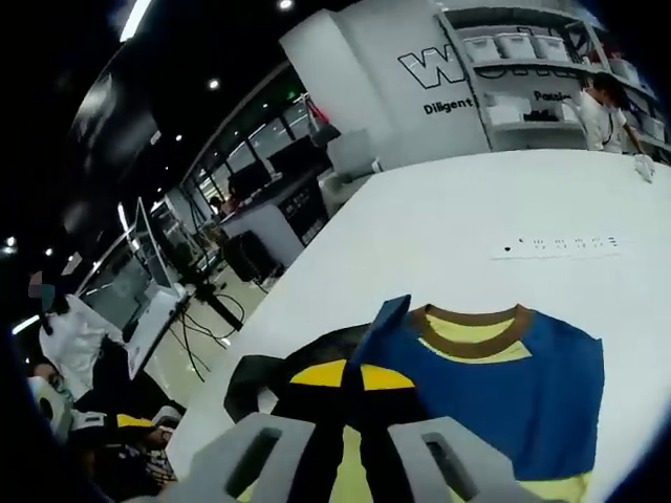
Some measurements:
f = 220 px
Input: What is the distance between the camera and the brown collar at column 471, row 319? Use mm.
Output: 229 mm
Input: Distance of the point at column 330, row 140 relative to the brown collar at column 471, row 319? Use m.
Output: 2.276 m
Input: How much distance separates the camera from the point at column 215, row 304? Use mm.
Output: 603 mm
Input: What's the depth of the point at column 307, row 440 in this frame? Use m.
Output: 0.045 m
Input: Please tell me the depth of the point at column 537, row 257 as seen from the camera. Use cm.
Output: 24.1 cm
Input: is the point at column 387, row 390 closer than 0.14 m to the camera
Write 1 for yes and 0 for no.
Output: 1
